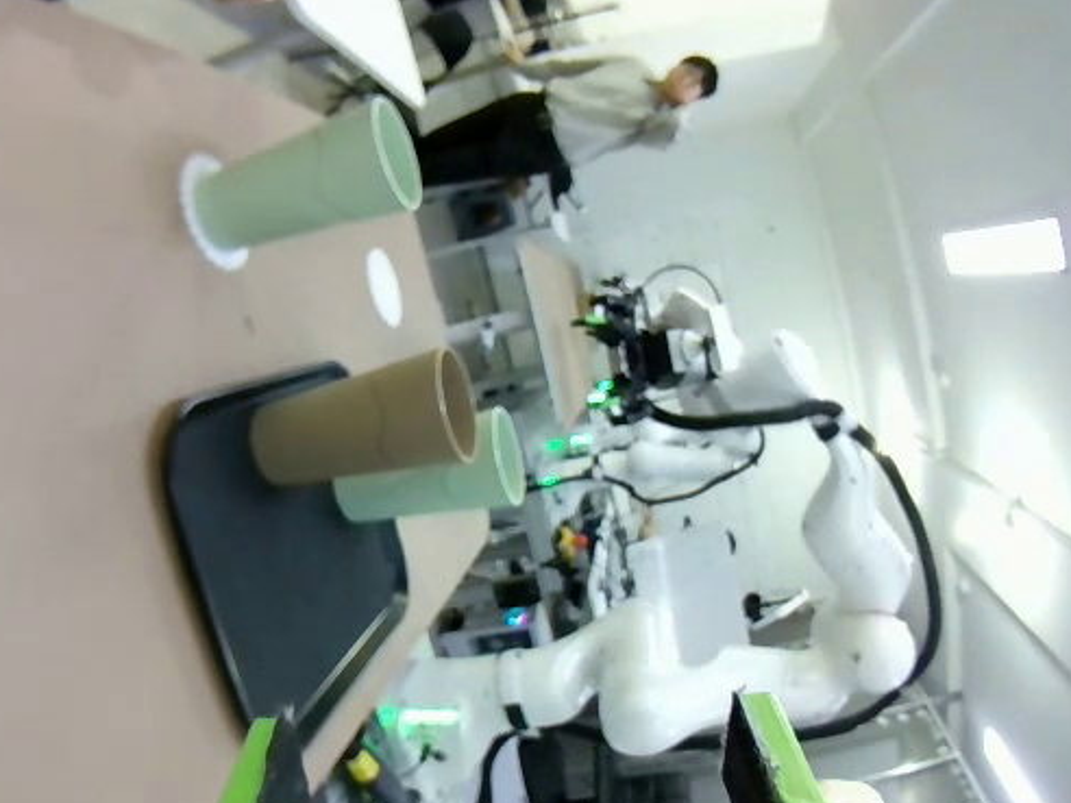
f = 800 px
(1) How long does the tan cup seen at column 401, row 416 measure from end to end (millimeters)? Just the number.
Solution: 172
